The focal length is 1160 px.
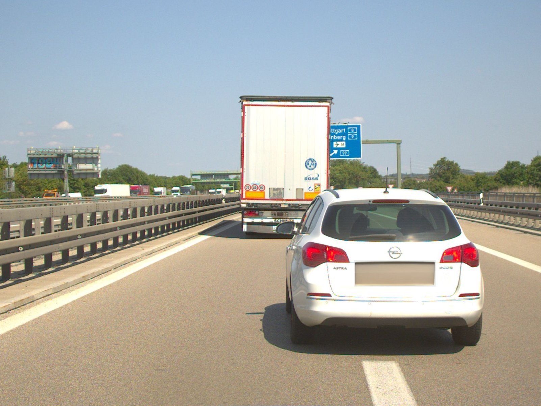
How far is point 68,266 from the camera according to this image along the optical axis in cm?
1999

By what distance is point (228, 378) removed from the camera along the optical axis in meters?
9.19

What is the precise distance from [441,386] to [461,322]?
60cm

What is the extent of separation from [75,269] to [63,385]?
1056 cm

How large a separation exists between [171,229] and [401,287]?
25.0 m

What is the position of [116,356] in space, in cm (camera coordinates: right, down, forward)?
(-137, 135, 1030)

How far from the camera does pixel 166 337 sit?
1151cm

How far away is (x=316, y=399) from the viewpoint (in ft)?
27.0

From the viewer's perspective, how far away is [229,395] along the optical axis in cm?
850

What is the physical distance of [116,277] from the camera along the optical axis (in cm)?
1872

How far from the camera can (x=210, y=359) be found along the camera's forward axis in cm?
1022

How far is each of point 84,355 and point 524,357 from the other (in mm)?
3947

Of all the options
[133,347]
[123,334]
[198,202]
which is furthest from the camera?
[198,202]

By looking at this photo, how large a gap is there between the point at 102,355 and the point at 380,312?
2.70m

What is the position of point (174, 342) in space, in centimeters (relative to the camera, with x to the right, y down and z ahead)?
(-93, 134, 1126)

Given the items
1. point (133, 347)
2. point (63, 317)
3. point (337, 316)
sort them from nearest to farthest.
point (337, 316) → point (133, 347) → point (63, 317)

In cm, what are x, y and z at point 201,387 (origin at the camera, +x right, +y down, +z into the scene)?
(-53, 139, 883)

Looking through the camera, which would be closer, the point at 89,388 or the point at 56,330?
the point at 89,388

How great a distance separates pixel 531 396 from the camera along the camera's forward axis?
27.6 ft

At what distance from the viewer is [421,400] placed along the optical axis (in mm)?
8425

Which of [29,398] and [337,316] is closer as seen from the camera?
[29,398]

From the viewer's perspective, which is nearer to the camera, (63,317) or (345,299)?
(345,299)

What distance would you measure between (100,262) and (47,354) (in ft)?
35.6
